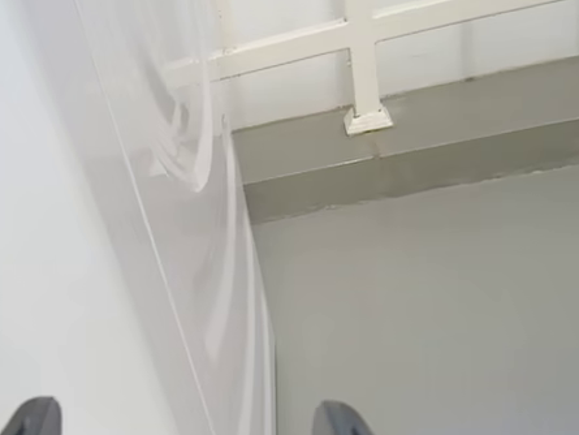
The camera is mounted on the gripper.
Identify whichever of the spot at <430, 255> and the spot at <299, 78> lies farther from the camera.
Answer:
spot at <299, 78>
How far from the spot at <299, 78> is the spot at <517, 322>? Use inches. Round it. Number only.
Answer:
20
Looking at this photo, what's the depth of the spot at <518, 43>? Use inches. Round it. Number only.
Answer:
44
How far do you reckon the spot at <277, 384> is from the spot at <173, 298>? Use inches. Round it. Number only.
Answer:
17
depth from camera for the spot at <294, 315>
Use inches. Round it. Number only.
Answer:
32
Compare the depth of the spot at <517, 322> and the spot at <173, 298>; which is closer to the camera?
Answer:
spot at <173, 298>
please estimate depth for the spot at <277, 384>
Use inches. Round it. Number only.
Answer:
27
